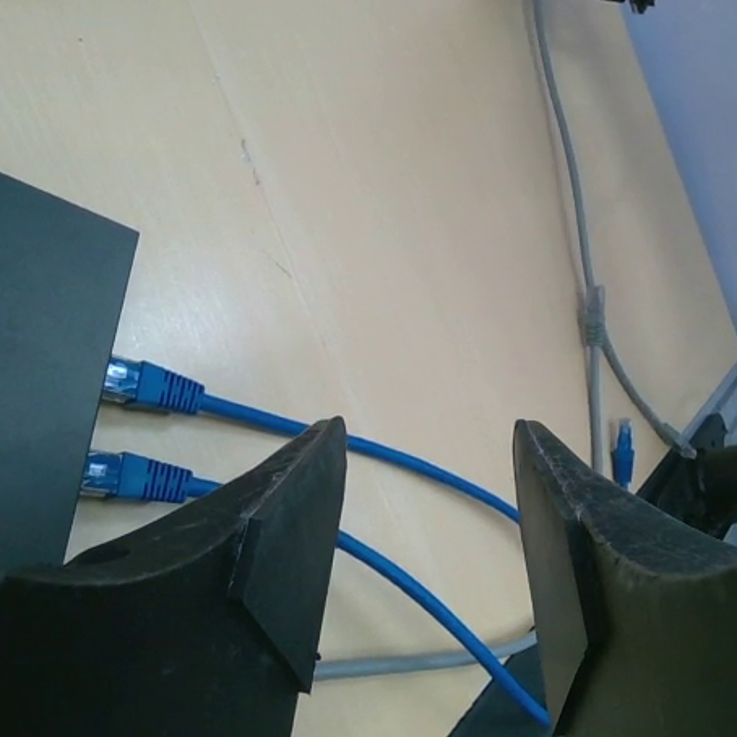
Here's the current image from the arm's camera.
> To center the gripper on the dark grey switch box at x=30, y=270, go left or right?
Left
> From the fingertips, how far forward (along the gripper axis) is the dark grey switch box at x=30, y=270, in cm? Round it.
Around 4 cm
